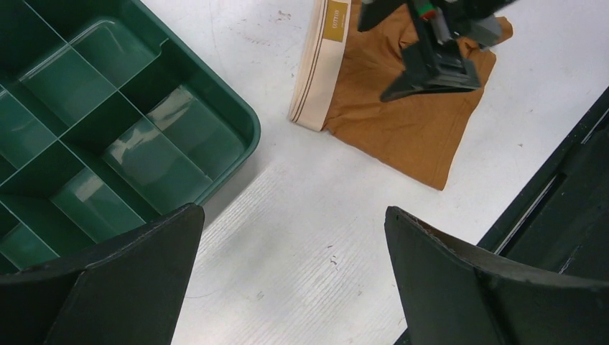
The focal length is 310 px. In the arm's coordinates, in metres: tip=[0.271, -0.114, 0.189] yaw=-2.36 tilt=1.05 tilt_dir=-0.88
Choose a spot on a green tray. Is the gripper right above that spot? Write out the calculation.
Green tray: at (130, 132)
Going straight down, the gripper lands at: (270, 219)
Error right in the picture ≈ -0.146 m
Error up in the picture ≈ 0.086 m
Picture right, in the arm's axes = (cos(yaw), sin(yaw)) = (cos(-2.36), sin(-2.36)) = (-0.710, -0.704)
Picture up, in the arm's axes = (-sin(yaw), cos(yaw)) = (0.704, -0.710)
Move = error right × picture right + error up × picture up = -0.146 × (-0.710, -0.704) + 0.086 × (0.704, -0.710) = (0.164, 0.042) m
Target = tip + move = (0.271, -0.114) + (0.164, 0.042) = (0.435, -0.072) m
Length of the move = √(0.164² + 0.042²) = 0.169 m
Lined up (within 0.02 m)? 0.169 ≥ 0.02, so no
